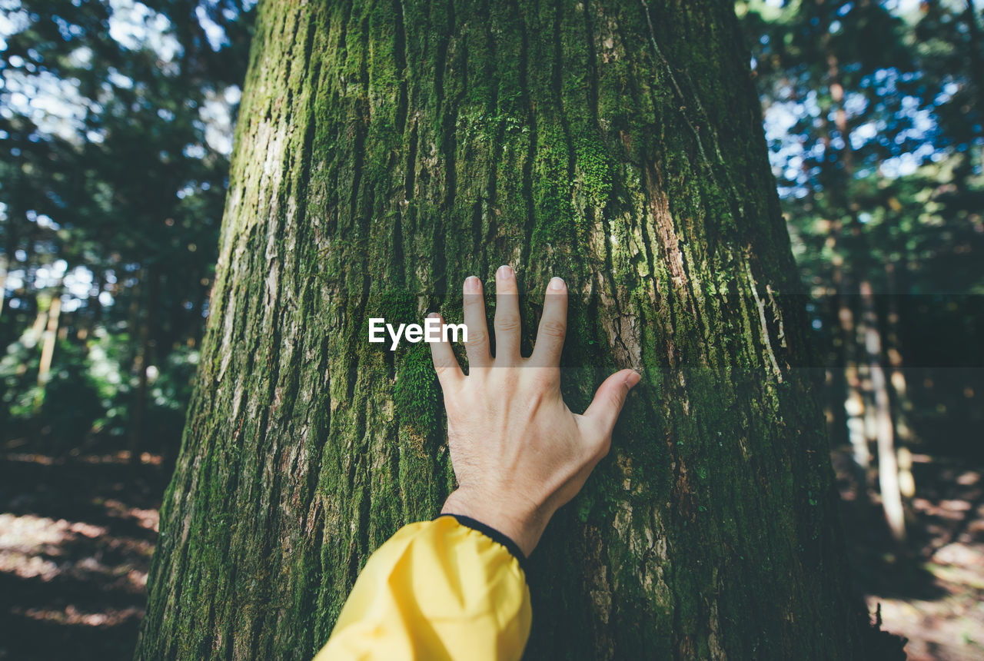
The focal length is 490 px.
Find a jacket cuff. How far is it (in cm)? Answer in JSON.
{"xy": [492, 536], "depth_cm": 34.8}
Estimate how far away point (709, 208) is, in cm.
43.9
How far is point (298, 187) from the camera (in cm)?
45.5
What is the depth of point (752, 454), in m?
0.401
